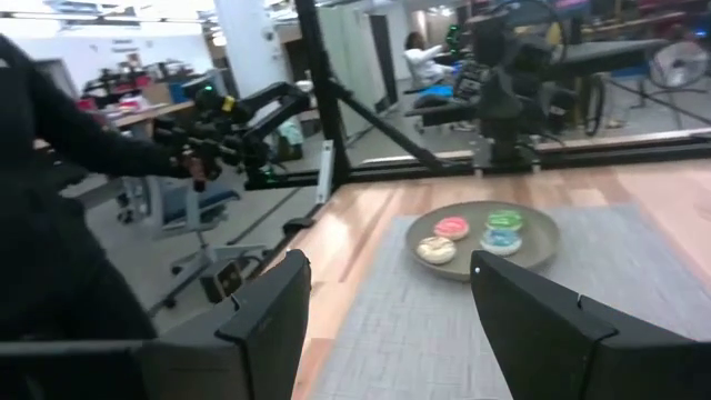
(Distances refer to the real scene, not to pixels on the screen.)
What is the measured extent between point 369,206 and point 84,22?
4.66 m

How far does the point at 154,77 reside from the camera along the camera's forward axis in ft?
12.62

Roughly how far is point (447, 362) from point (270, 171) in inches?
28.48

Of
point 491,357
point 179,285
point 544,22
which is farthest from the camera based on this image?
point 179,285

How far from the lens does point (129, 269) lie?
252.5 cm

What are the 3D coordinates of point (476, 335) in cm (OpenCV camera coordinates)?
(11.9, 13.2, 35.6)

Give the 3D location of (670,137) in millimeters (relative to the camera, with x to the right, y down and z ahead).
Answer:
(608, -126, 689)

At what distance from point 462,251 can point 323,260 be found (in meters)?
0.20

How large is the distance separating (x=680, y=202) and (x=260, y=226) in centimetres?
260.0

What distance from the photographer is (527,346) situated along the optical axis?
7.7 cm

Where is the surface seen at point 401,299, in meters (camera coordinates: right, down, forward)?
(0.054, 0.116, 0.430)

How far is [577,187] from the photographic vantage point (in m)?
0.60

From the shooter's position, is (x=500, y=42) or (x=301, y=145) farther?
(x=301, y=145)

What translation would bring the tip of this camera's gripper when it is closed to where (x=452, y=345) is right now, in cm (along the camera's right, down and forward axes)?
(8.4, 12.2, 24.2)

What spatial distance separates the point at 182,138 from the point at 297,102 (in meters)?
0.29

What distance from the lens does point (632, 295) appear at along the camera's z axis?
14.27 inches

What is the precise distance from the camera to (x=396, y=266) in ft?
1.63

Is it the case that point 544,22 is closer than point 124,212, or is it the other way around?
point 544,22

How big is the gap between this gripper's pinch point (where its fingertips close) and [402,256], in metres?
0.42

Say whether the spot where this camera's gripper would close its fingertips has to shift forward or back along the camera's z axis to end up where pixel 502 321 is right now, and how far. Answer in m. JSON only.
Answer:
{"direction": "back", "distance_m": 0.022}

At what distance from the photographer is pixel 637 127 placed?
9.864ft

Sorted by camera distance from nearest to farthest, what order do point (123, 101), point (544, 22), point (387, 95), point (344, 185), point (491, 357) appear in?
1. point (491, 357)
2. point (344, 185)
3. point (544, 22)
4. point (123, 101)
5. point (387, 95)

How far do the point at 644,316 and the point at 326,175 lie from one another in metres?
0.59

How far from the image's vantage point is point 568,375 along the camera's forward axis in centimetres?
6.4

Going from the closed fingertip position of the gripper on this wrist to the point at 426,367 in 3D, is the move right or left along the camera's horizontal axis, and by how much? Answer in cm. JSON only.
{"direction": "right", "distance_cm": 5.4}

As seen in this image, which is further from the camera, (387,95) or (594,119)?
(387,95)

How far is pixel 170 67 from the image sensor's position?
14.354 feet
